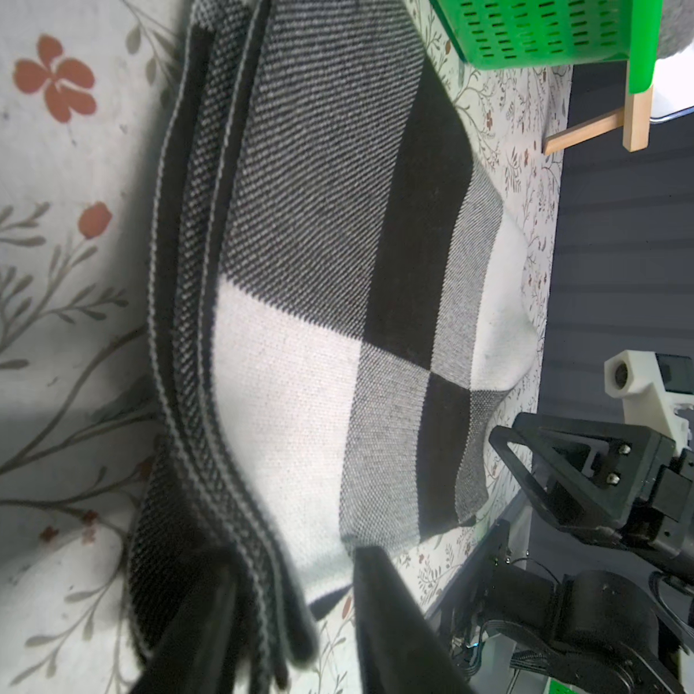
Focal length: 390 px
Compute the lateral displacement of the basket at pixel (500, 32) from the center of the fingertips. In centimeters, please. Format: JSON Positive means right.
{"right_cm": 11.5}
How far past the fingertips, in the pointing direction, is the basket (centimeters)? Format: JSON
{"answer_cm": 20.3}
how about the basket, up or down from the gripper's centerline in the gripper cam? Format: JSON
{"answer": "up"}
